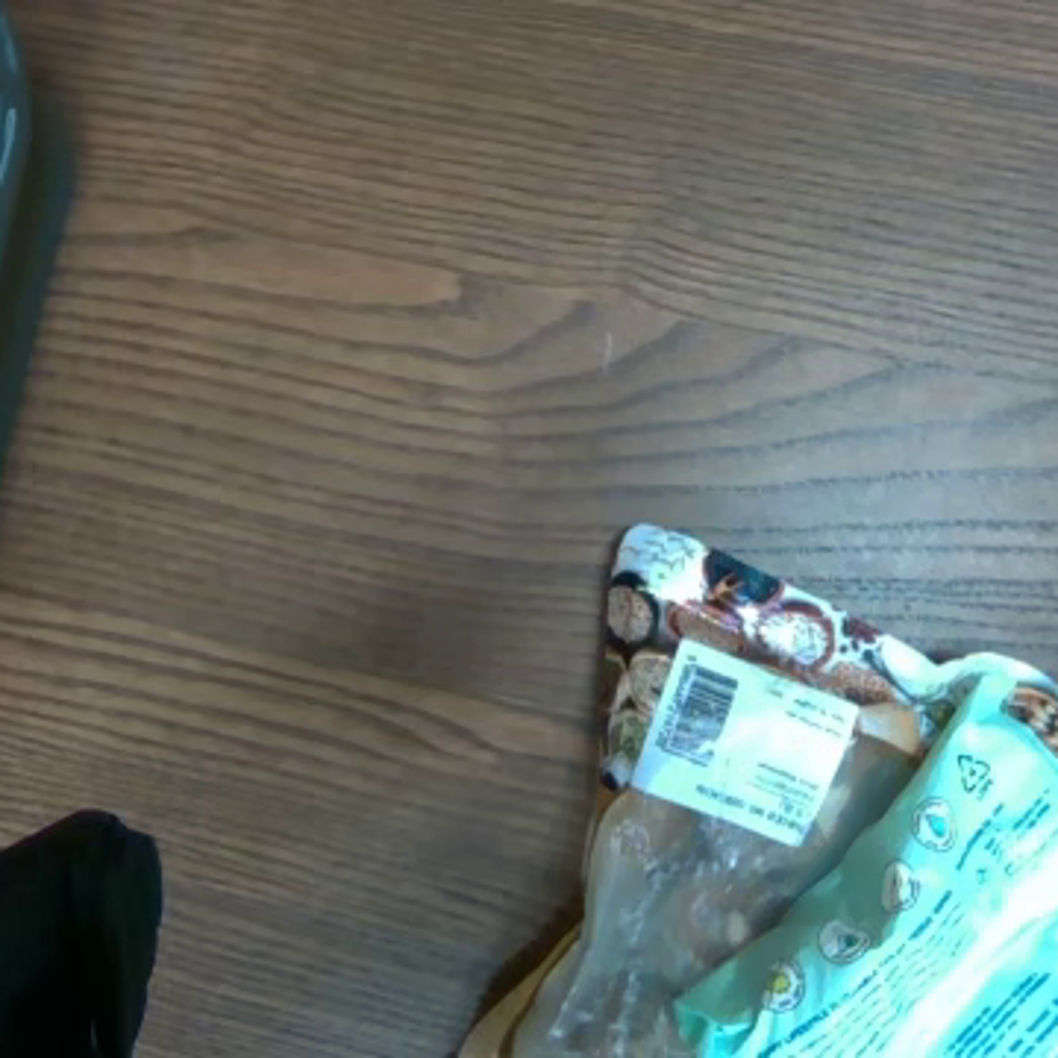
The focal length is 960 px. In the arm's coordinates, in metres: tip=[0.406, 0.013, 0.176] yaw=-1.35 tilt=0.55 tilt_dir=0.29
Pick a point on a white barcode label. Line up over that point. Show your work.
White barcode label: at (750, 733)
Going straight down, the gripper lands at: (620, 718)
Gap right in the picture ~ 0.033 m
Gap up in the picture ~ -0.003 m
Picture right, in the arm's axes = (cos(yaw), sin(yaw)) = (cos(-1.35), sin(-1.35)) = (0.219, -0.976)
Picture up, in the arm's axes = (-sin(yaw), cos(yaw)) = (0.976, 0.219)
Move = gap right * picture right + gap up * picture up = 0.033 * (0.219, -0.976) + (-0.003) * (0.976, 0.219) = (0.004, -0.033) m
Target = tip + move = (0.406, 0.013) + (0.004, -0.033) = (0.410, -0.020) m
Length of the move = sqrt(0.004**2 + (-0.033)**2) = 0.033 m
Lined up before the move (within 0.02 m)? 0.033 >= 0.02, so no
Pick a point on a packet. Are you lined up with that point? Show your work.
Packet: at (853, 806)
Going straight down, the gripper lands at: (620, 718)
Gap right in the picture ~ 0.059 m
Gap up in the picture ~ -0.021 m
Picture right, in the arm's axes = (cos(yaw), sin(yaw)) = (cos(-1.35), sin(-1.35)) = (0.219, -0.976)
Picture up, in the arm's axes = (-sin(yaw), cos(yaw)) = (0.976, 0.219)
Move = gap right * picture right + gap up * picture up = 0.059 * (0.219, -0.976) + (-0.021) * (0.976, 0.219) = (-0.008, -0.062) m
Target = tip + move = (0.406, 0.013) + (-0.008, -0.062) = (0.398, -0.049) m
Length of the move = sqrt((-0.008)**2 + (-0.062)**2) = 0.063 m
Lined up (within 0.02 m)? 0.063 >= 0.02, so no
